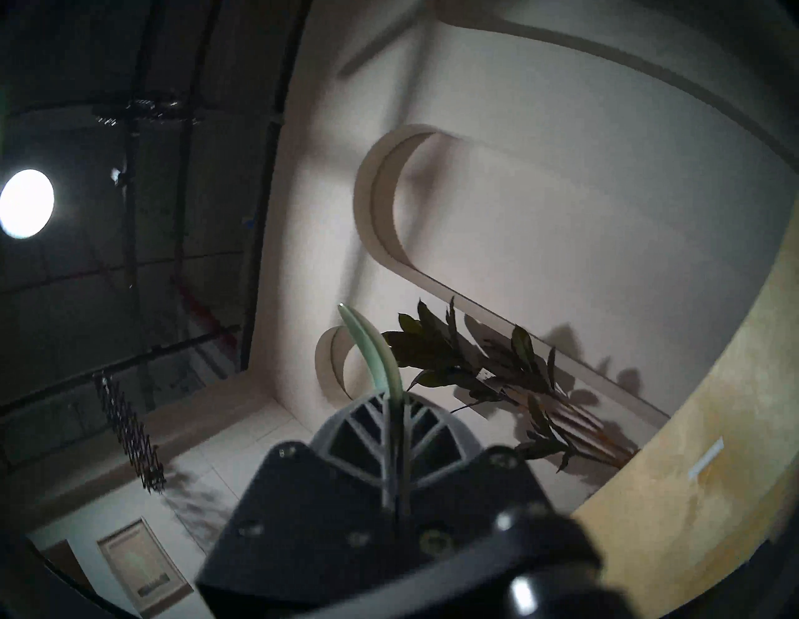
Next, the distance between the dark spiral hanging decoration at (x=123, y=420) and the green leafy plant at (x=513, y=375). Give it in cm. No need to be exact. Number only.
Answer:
220
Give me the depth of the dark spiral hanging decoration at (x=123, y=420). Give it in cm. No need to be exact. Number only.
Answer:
152
